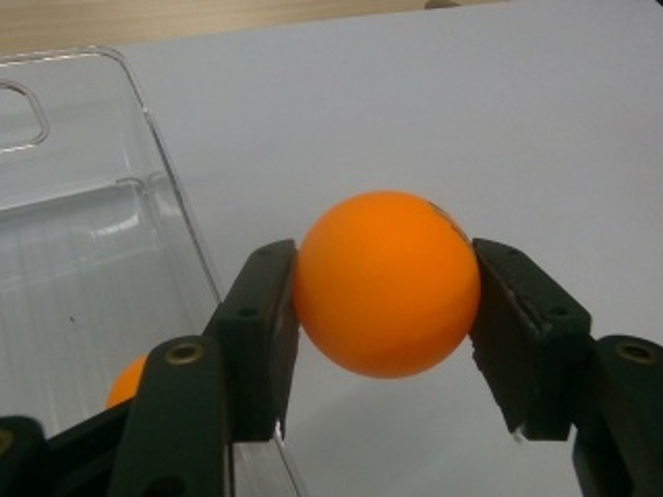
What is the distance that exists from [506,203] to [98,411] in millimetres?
244

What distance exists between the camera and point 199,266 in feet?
0.720

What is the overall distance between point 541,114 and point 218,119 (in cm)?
23.7

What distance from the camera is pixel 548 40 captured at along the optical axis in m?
0.394

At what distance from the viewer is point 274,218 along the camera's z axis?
24.1 centimetres

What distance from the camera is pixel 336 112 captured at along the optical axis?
29.3 centimetres

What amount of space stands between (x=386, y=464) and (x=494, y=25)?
14.56 inches

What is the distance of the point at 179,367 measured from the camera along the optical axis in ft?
0.218

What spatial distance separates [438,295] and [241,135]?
21.9cm

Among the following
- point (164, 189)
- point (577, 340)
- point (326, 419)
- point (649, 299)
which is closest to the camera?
point (577, 340)

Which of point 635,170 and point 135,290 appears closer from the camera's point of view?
point 135,290

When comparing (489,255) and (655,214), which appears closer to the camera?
(489,255)

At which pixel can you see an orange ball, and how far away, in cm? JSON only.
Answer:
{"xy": [384, 282], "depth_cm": 7.2}

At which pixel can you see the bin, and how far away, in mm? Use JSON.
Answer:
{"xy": [25, 208], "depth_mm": 216}

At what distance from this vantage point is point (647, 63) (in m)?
0.406

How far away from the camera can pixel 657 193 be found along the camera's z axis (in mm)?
313

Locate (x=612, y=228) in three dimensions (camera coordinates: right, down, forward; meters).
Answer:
(0.182, -0.013, 0.286)

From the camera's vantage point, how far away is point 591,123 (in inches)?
13.46

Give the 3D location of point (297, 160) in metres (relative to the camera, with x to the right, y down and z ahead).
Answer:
(-0.020, -0.052, 0.265)
